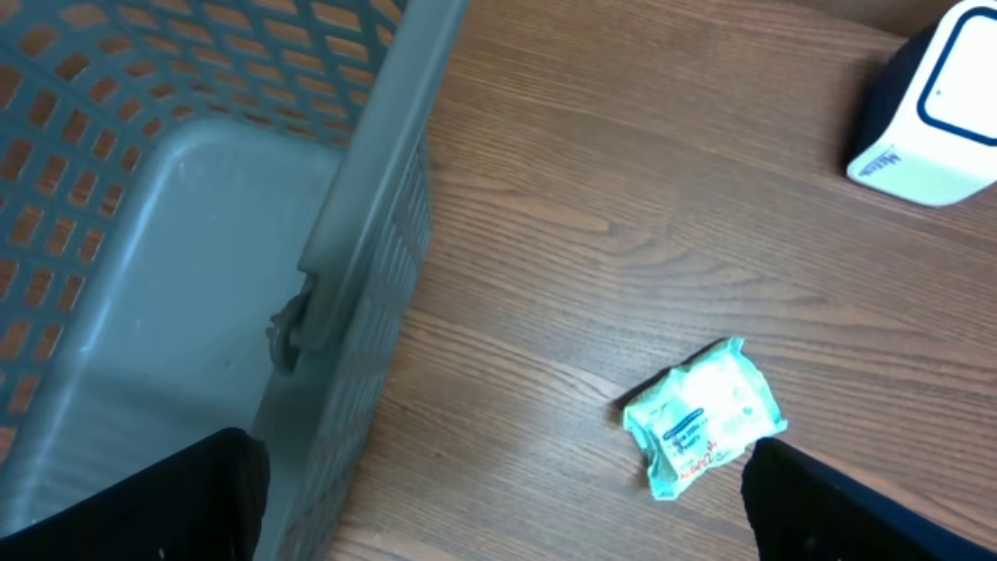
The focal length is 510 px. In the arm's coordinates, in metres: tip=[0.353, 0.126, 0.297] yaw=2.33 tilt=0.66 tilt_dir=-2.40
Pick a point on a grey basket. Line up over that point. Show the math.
Grey basket: at (195, 109)
Where the gripper would land: (494, 403)
Gap right in the picture ≈ -0.234 m
Gap up in the picture ≈ 0.222 m
Picture right, in the arm's axes = (cos(yaw), sin(yaw)) = (cos(2.33), sin(2.33)) = (-0.688, 0.725)
Picture up, in the arm's axes = (-sin(yaw), cos(yaw)) = (-0.725, -0.688)
Move = gap right * picture right + gap up * picture up = -0.234 * (-0.688, 0.725) + 0.222 * (-0.725, -0.688) = (0.000, -0.322) m
Goal = tip + move = (0.353, 0.126) + (0.000, -0.322) = (0.353, -0.196) m
Length of the move = sqrt(0.000^2 + (-0.322)^2) = 0.322 m
Lined up before moving (within 0.02 m)? 0.322 >= 0.02, so no
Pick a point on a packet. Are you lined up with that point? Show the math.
Packet: at (704, 412)
Where the gripper would land: (494, 403)
Gap right in the picture ≈ 0.153 m
Gap up in the picture ≈ -0.004 m
Picture right, in the arm's axes = (cos(yaw), sin(yaw)) = (cos(2.33), sin(2.33)) = (-0.688, 0.725)
Picture up, in the arm's axes = (-sin(yaw), cos(yaw)) = (-0.725, -0.688)
Move = gap right * picture right + gap up * picture up = 0.153 * (-0.688, 0.725) + (-0.004) * (-0.725, -0.688) = (-0.102, 0.114) m
Goal = tip + move = (0.353, 0.126) + (-0.102, 0.114) = (0.251, 0.240) m
Length of the move = sqrt((-0.102)^2 + 0.114^2) = 0.153 m
Lined up (within 0.02 m)? 0.153 >= 0.02, so no
